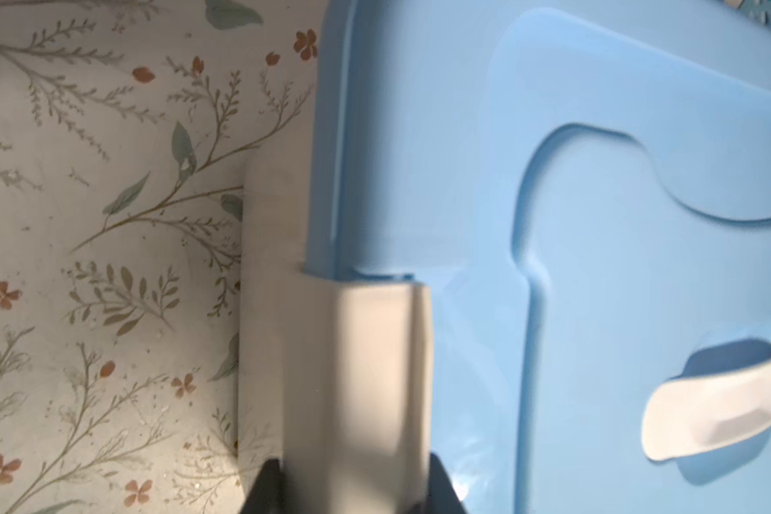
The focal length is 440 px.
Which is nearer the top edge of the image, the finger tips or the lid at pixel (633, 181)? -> the lid at pixel (633, 181)
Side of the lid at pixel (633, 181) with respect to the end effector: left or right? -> right
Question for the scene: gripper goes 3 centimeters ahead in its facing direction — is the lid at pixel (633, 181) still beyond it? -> yep
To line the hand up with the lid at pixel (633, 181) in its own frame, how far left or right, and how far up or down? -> 8.2 centimeters right and 4.4 centimeters up
